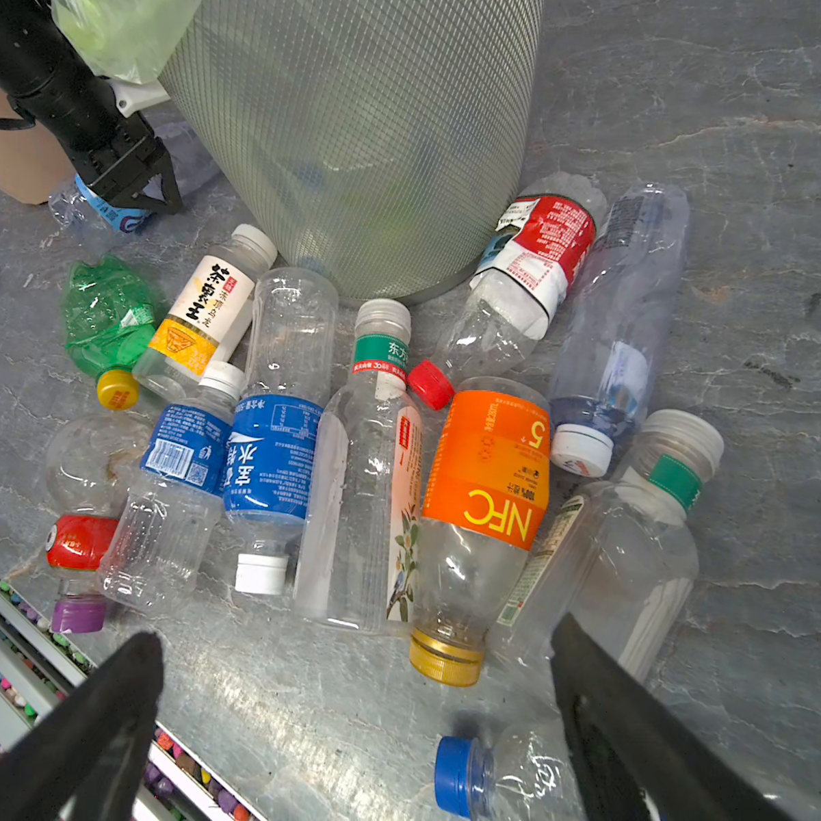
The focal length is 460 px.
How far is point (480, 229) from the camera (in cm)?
33.0
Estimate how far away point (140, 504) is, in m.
0.299
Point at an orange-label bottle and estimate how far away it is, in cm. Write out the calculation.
Pixel: (488, 488)
Edge pixels: (474, 532), (518, 398)
Apparent span = √((518 − 474)² + (532 − 398)²) = 141 px
Physical span ≈ 7.6 cm
Distance = focal length × physical span / apparent span = 460 × 7.6 / 141 = 24.8 cm
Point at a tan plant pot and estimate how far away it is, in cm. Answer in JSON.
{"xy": [23, 163], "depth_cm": 51.1}
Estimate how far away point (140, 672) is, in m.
0.087
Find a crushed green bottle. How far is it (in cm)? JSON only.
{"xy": [110, 300], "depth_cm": 42.5}
